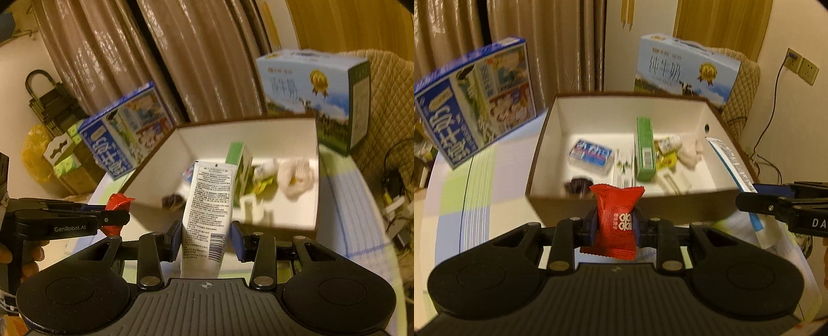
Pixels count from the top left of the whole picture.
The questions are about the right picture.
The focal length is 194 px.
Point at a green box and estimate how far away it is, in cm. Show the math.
Pixel: (644, 150)
Edge pixels: (645, 117), (645, 182)
Size in pixels = 182 - 117 = 65 px
Actual size ≈ 12.6 cm
Depth = focal length × actual size / size in pixels = 194 × 12.6 / 65 = 37.6 cm
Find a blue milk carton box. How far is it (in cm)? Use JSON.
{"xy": [476, 103], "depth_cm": 32.2}
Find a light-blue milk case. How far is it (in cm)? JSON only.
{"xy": [685, 70], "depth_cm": 42.7}
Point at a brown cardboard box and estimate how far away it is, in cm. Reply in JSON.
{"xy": [690, 207], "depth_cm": 25.3}
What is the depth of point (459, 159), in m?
0.353
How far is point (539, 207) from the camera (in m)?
0.227
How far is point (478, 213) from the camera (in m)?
0.297
